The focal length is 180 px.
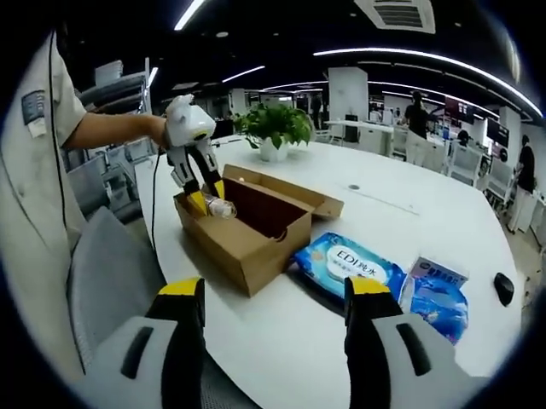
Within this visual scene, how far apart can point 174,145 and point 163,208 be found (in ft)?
1.249

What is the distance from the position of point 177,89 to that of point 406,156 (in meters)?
6.742

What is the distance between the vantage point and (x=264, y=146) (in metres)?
0.842

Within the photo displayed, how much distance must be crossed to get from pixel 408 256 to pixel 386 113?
5508 millimetres

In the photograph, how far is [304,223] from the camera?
298 millimetres

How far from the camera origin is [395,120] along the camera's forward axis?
3.956 meters

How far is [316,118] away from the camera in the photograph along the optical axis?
17.969ft

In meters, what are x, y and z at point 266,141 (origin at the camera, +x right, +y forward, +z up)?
(-0.035, 0.821, 0.281)

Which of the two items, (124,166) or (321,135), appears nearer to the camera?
(124,166)

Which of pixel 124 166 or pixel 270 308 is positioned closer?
pixel 270 308

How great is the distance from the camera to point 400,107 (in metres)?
4.453

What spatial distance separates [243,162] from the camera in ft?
2.970

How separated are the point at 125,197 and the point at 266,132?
7.502 ft

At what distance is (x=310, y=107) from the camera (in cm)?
547.1

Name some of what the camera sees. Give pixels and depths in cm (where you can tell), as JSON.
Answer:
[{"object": "potted plant", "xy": [275, 128], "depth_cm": 75.3}, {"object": "smaller blue packet", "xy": [439, 298]}, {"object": "white table", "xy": [281, 341], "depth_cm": 18.8}, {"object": "bottle", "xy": [217, 208], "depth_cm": 28.5}]

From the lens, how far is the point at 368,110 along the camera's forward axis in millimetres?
4683

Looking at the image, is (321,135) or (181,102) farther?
(321,135)

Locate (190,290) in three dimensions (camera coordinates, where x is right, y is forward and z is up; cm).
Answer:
(-4.9, 8.8, -5.2)
